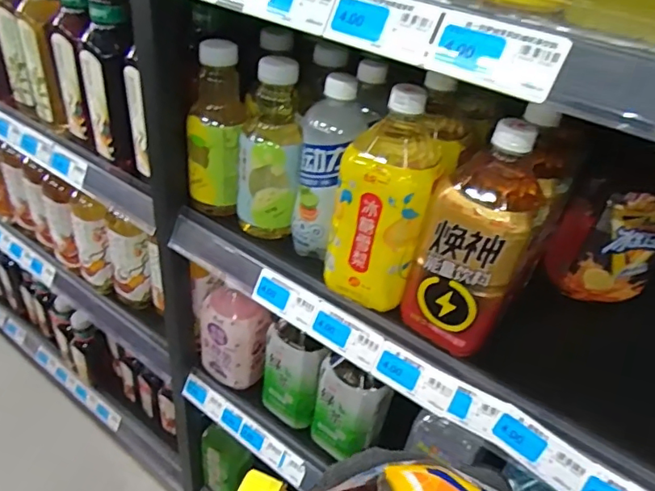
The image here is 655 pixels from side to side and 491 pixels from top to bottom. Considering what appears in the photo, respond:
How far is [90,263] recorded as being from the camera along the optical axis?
2.839 ft

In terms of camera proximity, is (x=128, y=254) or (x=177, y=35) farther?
(x=128, y=254)

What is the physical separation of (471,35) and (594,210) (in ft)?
0.943

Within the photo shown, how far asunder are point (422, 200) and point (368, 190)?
48 millimetres

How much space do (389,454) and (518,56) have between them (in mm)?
242

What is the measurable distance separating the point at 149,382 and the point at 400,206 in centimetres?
81.8

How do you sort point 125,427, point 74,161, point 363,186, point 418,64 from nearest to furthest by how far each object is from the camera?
point 418,64, point 363,186, point 74,161, point 125,427

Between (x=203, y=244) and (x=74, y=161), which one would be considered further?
(x=74, y=161)

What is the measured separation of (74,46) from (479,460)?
0.676 metres

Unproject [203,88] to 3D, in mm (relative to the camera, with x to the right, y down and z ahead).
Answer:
(-136, -173, 555)

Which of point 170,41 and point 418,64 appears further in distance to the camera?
point 170,41

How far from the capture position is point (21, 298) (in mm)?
1233

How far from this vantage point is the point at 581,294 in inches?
22.27

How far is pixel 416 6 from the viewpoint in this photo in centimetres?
34.0

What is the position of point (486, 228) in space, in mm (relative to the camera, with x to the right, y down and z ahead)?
(127, -14, 408)

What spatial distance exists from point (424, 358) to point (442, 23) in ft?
1.007

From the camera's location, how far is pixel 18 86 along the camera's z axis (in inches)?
29.48

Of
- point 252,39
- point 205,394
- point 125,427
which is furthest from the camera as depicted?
point 125,427

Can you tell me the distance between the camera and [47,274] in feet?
3.129

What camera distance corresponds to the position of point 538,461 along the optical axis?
1.440 ft

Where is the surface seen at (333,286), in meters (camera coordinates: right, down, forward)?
(0.007, 0.043, 0.528)

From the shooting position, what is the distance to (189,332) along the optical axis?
2.491ft

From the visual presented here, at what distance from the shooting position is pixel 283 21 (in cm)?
39.1
